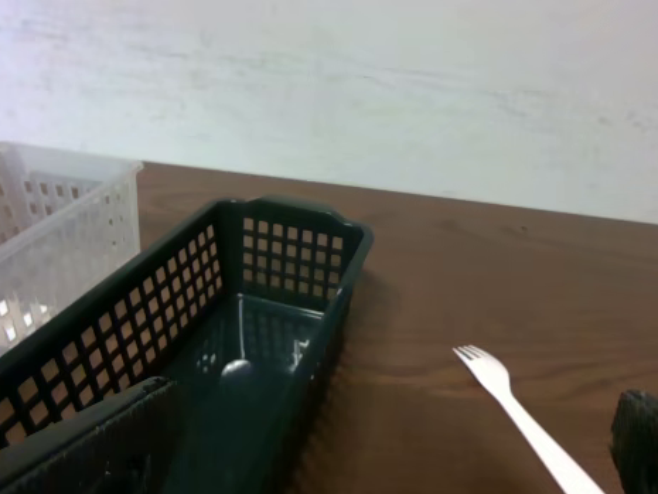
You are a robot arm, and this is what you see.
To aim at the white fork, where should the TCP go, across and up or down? 111 mm right, 172 mm down
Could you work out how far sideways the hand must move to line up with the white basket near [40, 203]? 304 mm left
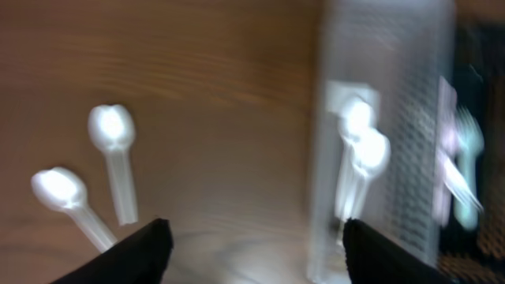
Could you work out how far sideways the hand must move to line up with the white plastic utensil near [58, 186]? 276 mm left
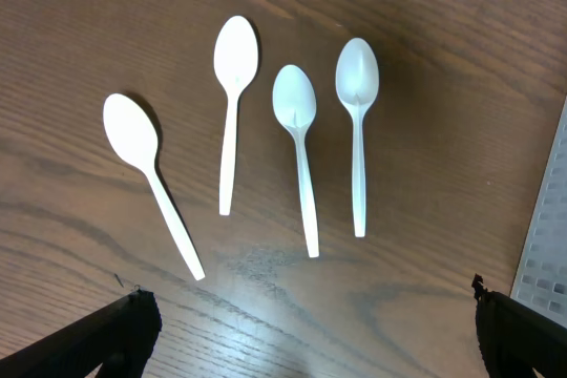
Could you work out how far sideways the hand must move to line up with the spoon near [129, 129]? 153 mm left
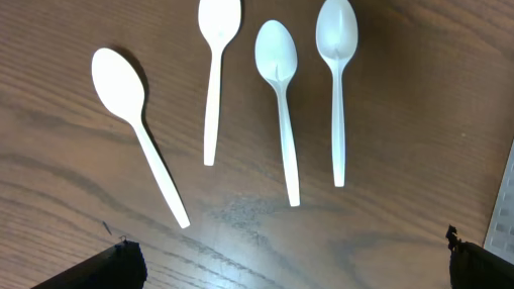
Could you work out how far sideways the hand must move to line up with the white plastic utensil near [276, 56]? 15 mm left
